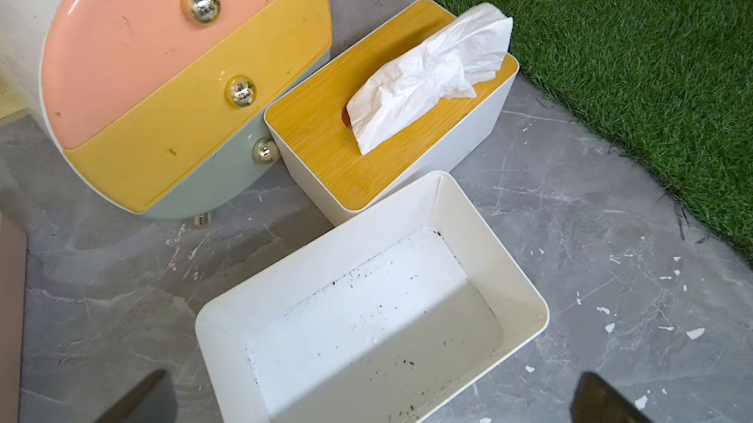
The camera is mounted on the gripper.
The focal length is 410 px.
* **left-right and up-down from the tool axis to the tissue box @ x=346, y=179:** Left 1.7 cm / down 6.6 cm
